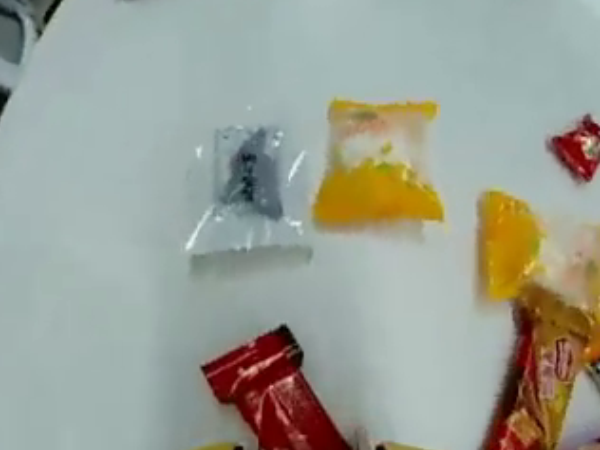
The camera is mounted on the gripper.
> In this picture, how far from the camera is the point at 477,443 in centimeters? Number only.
12.9
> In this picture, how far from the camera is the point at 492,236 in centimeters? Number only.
15.5
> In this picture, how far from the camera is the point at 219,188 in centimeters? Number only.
17.2
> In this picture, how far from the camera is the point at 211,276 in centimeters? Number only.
17.0
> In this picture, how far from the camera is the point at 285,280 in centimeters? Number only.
16.6
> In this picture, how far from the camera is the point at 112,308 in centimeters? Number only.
16.8
